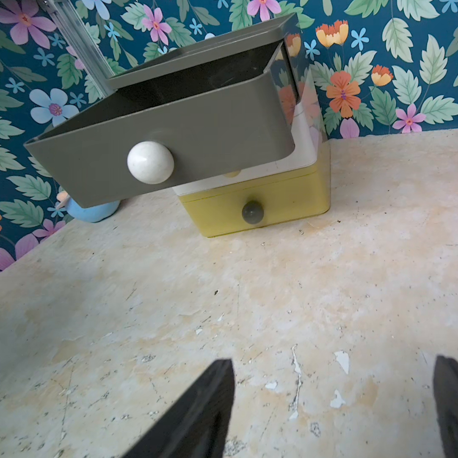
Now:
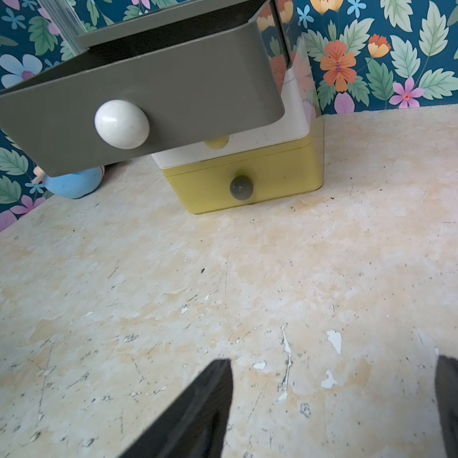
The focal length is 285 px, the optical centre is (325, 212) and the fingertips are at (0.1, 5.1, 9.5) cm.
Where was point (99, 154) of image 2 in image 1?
[128, 188]
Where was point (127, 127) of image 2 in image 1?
[155, 165]
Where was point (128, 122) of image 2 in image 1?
[156, 161]
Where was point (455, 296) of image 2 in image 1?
out of view
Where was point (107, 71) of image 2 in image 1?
[139, 116]
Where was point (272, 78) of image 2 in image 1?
[284, 118]
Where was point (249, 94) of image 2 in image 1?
[263, 133]
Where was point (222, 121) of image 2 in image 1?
[239, 157]
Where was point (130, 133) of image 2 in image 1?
[157, 170]
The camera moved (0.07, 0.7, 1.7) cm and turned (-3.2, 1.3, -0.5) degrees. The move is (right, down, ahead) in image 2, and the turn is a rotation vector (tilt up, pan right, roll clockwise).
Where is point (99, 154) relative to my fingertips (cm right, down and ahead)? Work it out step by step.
Same point in image 1: (128, 188)
Lens distortion: small
Corrected for the turn = (128, 188) rotated by (3.2, -1.3, 0.5) degrees = (117, 170)
Parallax in x = 117 - 99 = 18 px
Pixels from centre = 117 - 325 = -208 px
Depth = (focal length * move right - pixels from centre * move ahead) / parallax = (285 * 0.07 - (-208) * 1.7) / 18 = (19.95 - (-353.6)) / 18 = 373.55 / 18 = 20.8 cm
Right of the camera ~ -16.6 cm
Down from the camera ~ -3.9 cm
From the fingertips = (right, down, depth) - fingertips = (-16.6, -3.9, 20.8) - (0.1, 5.1, 9.5) = (-16.7, -9.0, 11.3) cm
Is that point where the fingertips would close? no
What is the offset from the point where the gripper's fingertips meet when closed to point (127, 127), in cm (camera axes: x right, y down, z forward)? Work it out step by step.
Same point in image 1: (155, 165)
Lens distortion: small, but non-square pixels can throw off triangulation
Estimated depth ~ 18.1 cm
Right of the camera ~ -12.7 cm
Down from the camera ~ -5.0 cm
From the fingertips = (right, down, depth) - fingertips = (-12.7, -5.0, 18.1) - (0.1, 5.1, 9.5) = (-12.8, -10.1, 8.6) cm
Is that point where the fingertips would close? no
